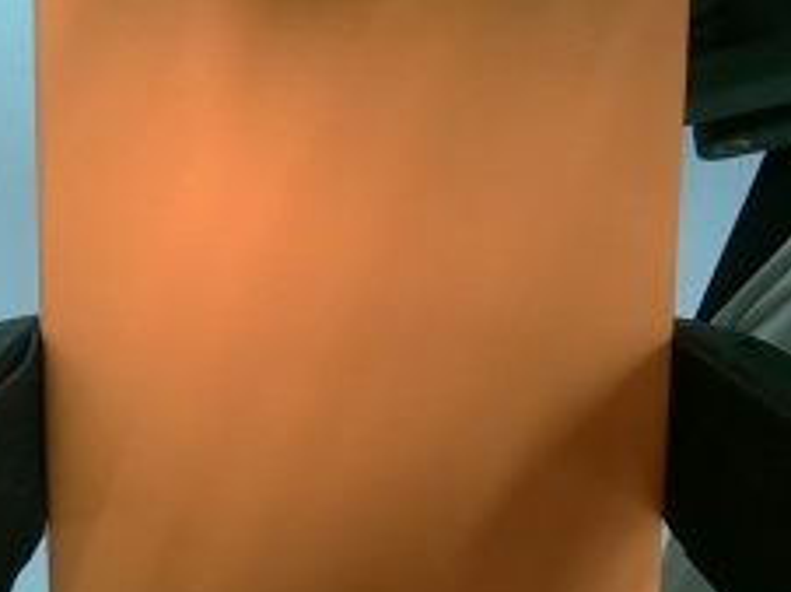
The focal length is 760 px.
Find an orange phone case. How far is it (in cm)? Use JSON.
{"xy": [355, 345], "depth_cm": 8.3}
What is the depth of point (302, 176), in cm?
8.1
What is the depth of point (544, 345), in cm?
8.4
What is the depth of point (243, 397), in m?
0.084
